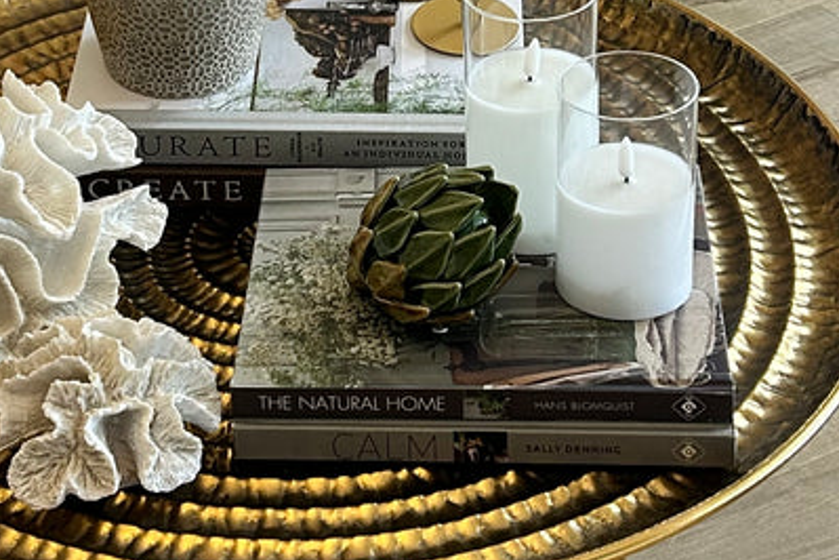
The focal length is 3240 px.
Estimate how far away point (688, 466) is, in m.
1.70
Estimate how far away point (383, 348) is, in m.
1.73
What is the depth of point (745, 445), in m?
1.73
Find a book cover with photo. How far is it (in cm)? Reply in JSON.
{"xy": [461, 367], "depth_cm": 171.4}
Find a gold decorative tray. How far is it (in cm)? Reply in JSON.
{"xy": [200, 289], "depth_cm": 185.3}
